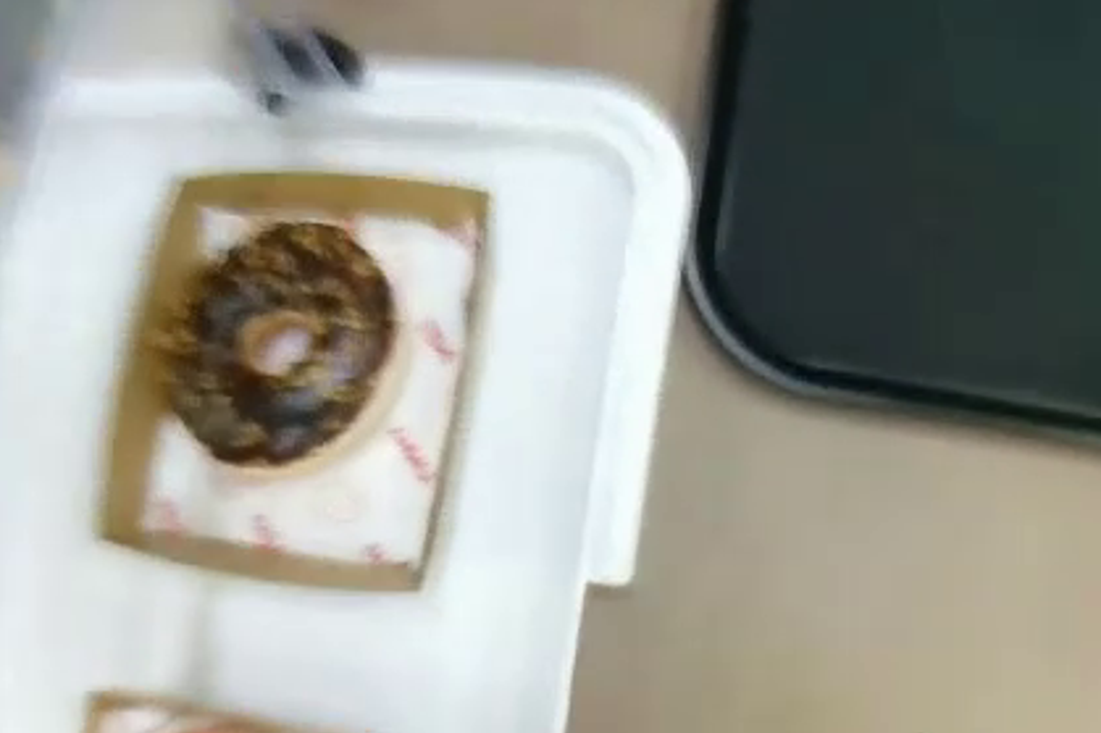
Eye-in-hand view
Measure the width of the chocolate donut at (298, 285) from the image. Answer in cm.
9.1
